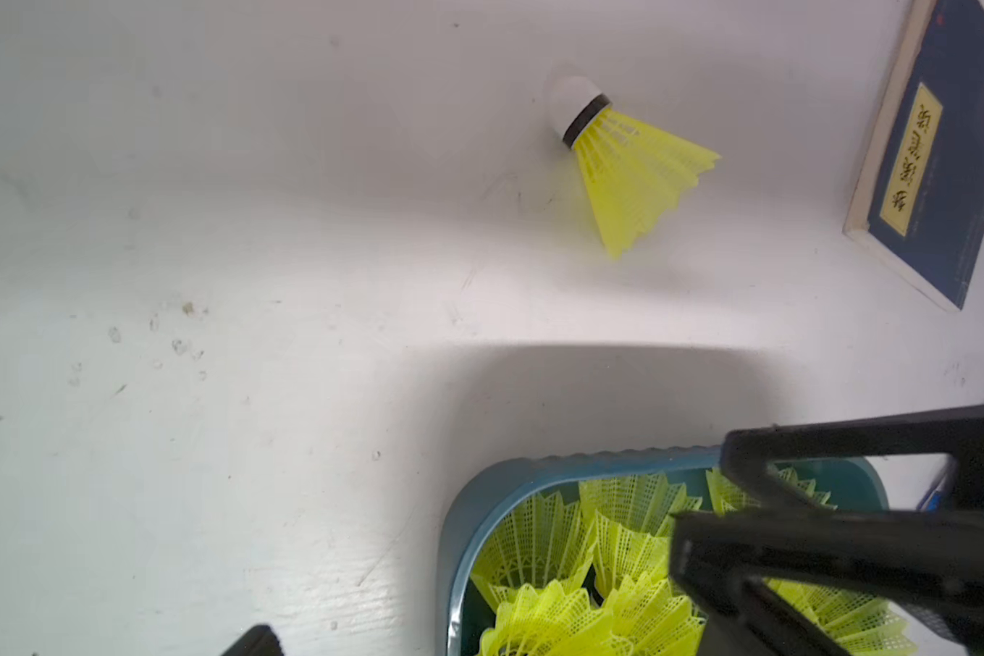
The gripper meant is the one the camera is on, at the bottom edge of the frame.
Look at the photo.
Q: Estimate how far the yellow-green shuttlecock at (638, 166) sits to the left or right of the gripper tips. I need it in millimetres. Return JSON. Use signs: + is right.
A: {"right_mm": 67}
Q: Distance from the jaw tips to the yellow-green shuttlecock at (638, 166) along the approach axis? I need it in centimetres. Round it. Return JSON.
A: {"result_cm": 18}
